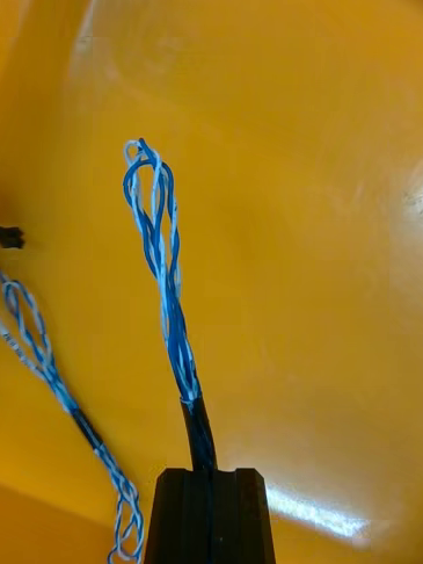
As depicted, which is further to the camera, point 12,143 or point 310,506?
point 310,506

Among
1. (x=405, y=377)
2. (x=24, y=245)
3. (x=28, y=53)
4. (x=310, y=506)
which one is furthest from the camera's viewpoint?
(x=310, y=506)

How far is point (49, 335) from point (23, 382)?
2.7 cm

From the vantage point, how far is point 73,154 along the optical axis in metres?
0.170

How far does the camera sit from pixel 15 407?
8.19 inches

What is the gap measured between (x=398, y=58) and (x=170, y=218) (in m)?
0.101

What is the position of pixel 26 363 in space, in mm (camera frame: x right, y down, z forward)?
(-79, 34, 195)

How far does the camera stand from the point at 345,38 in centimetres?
15.8

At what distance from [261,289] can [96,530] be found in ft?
0.479

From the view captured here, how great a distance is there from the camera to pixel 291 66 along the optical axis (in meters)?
0.161

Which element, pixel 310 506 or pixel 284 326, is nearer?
pixel 284 326

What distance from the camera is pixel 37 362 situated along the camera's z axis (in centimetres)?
19.6

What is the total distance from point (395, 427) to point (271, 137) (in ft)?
0.465

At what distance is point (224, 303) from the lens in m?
0.190

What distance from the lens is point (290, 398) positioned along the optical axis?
0.673 feet

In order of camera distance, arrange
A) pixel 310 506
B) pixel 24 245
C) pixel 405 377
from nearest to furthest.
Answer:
pixel 24 245
pixel 405 377
pixel 310 506

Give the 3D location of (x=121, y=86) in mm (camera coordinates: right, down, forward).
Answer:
(-33, -71, 162)

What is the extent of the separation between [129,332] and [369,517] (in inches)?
5.93

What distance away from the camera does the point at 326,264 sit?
0.185 metres

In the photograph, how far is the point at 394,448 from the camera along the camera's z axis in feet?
0.705

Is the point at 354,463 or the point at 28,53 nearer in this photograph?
the point at 28,53

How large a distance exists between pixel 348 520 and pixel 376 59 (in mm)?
209

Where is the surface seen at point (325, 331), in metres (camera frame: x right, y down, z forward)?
(0.048, 0.021, 0.194)
